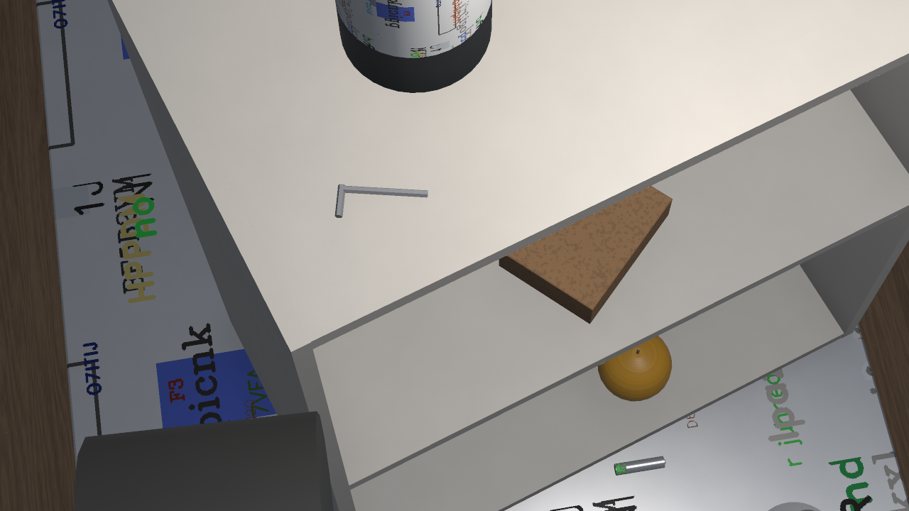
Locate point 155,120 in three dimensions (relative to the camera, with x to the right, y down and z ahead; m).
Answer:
(-0.203, -0.092, 1.132)

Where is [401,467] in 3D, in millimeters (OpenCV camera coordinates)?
(-47, 187, 1464)

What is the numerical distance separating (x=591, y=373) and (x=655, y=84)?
587mm

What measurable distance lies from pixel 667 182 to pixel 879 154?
6.39 inches

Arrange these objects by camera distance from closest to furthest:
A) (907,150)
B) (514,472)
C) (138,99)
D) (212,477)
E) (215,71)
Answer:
(212,477) → (215,71) → (907,150) → (514,472) → (138,99)

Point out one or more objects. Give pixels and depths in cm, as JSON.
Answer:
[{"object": "hex key", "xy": [372, 191], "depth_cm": 91.7}]

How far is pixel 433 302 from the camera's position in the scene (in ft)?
3.968

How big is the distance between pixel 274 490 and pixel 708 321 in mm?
819

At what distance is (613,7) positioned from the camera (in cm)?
96.5

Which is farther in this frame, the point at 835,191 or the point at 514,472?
the point at 514,472

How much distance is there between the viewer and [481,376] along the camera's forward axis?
1.187 m

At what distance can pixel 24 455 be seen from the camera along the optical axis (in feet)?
7.644

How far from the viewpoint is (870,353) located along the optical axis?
2375mm

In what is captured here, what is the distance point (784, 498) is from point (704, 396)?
11.3 cm

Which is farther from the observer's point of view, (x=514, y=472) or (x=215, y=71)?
(x=514, y=472)

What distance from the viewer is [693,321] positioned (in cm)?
151.4

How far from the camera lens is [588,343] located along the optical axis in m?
1.196

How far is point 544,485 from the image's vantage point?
145.6 cm
